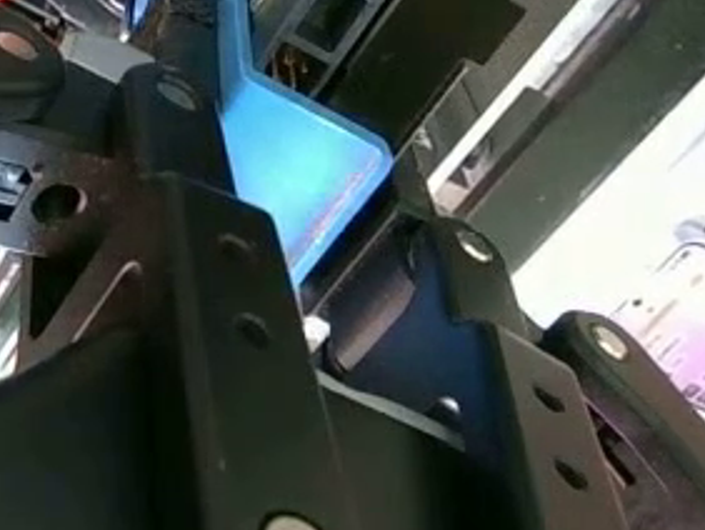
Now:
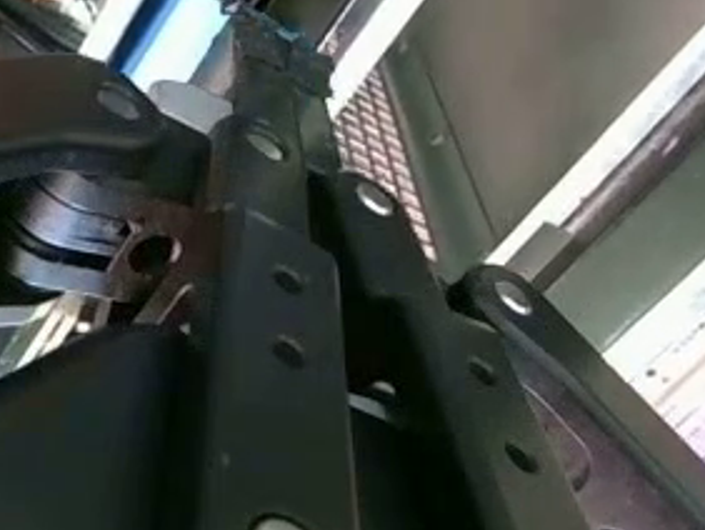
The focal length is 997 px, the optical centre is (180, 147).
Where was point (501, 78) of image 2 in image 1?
out of view
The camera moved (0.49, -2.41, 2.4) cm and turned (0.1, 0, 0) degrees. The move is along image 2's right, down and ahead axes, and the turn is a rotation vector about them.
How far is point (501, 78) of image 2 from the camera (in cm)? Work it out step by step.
Same point in image 1: out of view, so can't triangulate
Depth by eye: about 24.7 cm
